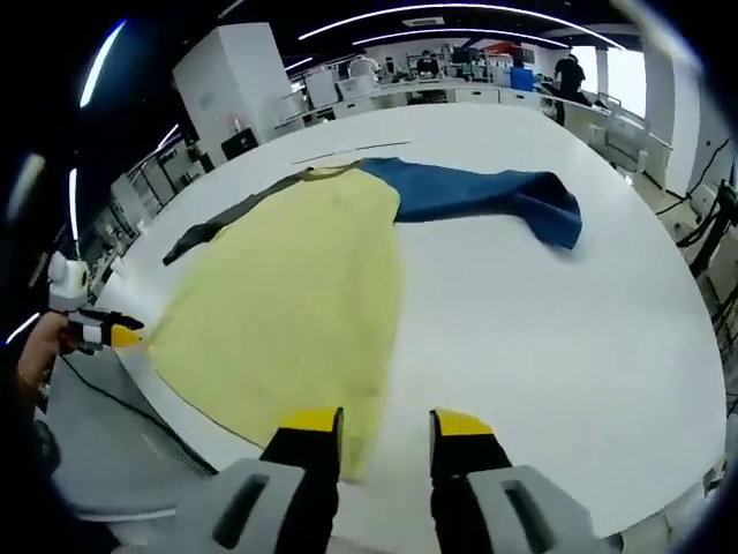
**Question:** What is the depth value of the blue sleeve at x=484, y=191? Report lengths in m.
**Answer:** approx. 0.240 m

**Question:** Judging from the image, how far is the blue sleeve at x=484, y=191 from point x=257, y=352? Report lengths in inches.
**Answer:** approx. 11.2 in

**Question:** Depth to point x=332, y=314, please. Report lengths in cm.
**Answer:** approx. 19.3 cm

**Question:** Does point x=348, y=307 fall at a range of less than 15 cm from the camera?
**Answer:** no

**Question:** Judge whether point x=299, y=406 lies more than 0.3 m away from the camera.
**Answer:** no

